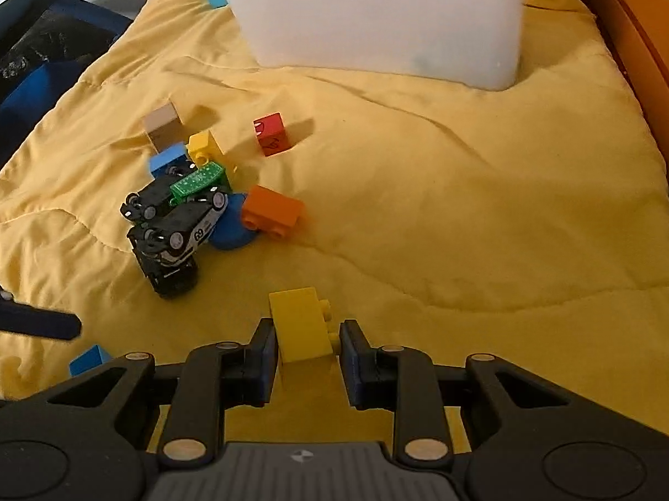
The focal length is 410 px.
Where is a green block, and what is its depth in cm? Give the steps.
Pixel: (197, 181)
Opposite edges: (171, 194), (224, 168)
Apparent span = sqrt((224 - 171)**2 + (194 - 168)**2) = 59 px
Actual span ~ 3.8 cm
Depth = focal length * actual span / apparent span = 410 * 3.8 / 59 = 26.4 cm
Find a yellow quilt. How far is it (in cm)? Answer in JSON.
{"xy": [424, 205], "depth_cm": 22.6}
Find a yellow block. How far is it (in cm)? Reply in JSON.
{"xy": [301, 324], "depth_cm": 13.7}
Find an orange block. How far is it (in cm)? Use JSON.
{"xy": [272, 212], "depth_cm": 23.3}
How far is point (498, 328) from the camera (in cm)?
17.3
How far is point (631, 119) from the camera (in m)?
0.21
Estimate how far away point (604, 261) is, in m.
0.17
